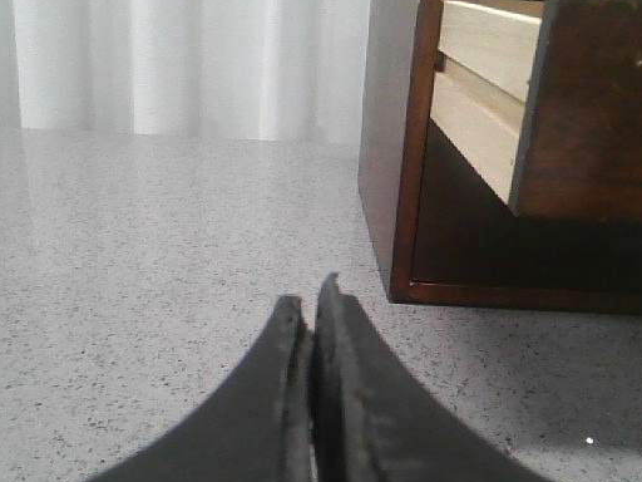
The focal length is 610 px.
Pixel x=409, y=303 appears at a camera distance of 38.0 centimetres.
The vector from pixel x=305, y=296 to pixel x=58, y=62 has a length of 54.6 centimetres.
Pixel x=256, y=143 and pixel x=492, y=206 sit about 47.2 centimetres from each other.
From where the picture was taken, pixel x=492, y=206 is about 35.6 centimetres away.
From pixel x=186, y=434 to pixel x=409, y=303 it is 31.5 centimetres.
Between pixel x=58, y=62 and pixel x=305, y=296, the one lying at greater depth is pixel x=58, y=62.
